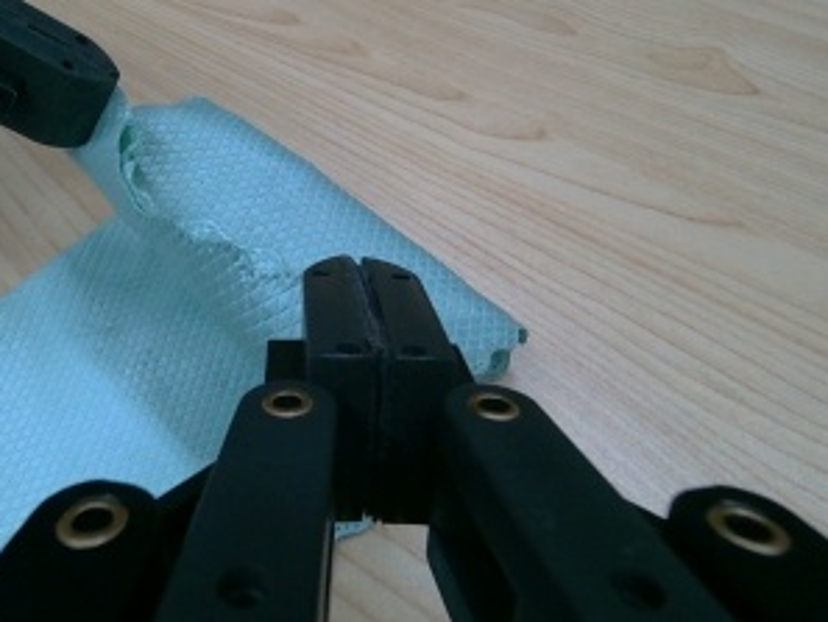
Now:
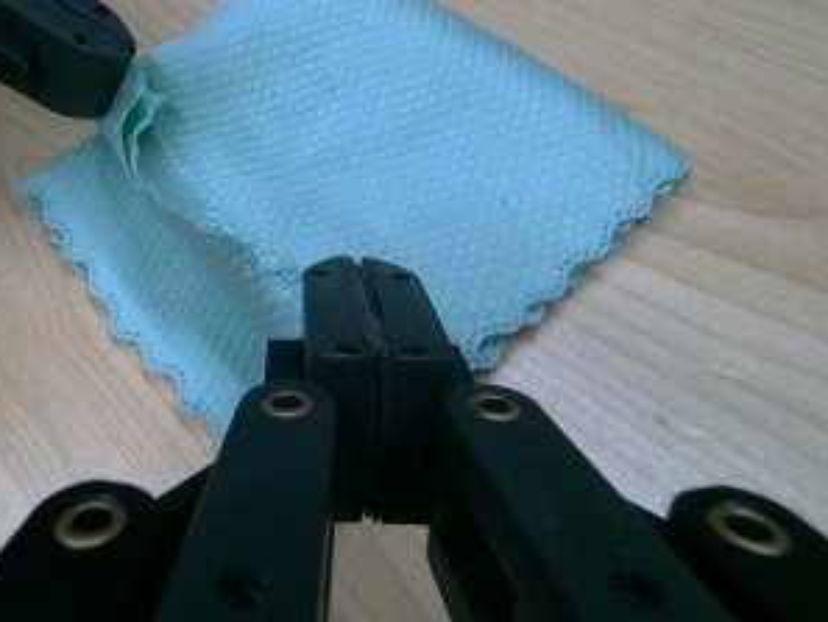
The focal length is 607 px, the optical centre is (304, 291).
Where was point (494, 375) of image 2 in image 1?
out of view
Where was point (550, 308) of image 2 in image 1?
hidden
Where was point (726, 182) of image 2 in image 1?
hidden
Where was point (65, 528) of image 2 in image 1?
on the gripper
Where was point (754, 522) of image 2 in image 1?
on the gripper
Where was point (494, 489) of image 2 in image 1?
on the gripper
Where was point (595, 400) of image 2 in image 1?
out of view
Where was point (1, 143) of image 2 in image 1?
out of view
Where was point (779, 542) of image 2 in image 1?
on the gripper
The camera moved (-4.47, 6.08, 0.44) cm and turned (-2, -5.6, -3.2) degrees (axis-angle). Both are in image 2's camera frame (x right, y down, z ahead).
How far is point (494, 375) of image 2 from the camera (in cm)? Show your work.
Match in image 1: out of view, so can't triangulate
Depth ~ 12.2 cm
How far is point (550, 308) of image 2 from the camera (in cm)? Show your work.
Match in image 1: hidden, so can't triangulate
Depth ~ 13.3 cm
